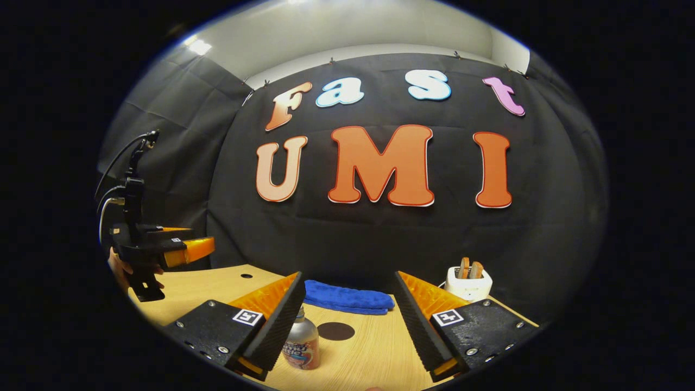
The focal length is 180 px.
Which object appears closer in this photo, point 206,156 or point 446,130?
point 446,130

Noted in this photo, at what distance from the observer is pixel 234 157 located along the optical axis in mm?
823

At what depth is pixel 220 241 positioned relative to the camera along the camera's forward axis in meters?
0.779

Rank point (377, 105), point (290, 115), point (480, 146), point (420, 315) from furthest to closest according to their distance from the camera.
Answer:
point (290, 115)
point (377, 105)
point (480, 146)
point (420, 315)

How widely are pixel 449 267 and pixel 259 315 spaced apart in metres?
0.621

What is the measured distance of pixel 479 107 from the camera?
0.474m

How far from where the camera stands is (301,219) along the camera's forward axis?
0.659m

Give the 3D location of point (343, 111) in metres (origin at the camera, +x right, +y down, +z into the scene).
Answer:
(-0.025, -0.432, 0.662)

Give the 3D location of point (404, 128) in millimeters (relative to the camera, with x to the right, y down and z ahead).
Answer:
(200, -292, 561)

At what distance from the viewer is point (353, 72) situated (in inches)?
27.53

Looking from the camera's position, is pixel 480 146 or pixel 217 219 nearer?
pixel 480 146

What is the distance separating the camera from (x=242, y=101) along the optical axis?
94.1cm

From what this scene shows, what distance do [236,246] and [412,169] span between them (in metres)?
0.920

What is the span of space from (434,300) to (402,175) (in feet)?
1.653

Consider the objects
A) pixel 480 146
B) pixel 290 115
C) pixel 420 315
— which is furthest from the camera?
pixel 290 115

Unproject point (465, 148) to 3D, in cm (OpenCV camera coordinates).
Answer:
(40.1, -20.2, 48.7)

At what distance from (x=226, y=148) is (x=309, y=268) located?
941mm

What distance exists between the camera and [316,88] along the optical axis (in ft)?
2.463

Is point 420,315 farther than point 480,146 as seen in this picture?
No

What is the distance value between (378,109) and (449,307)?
0.725 m

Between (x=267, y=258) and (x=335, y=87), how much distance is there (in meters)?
1.004

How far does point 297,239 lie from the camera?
661 mm

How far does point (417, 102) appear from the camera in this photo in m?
0.566
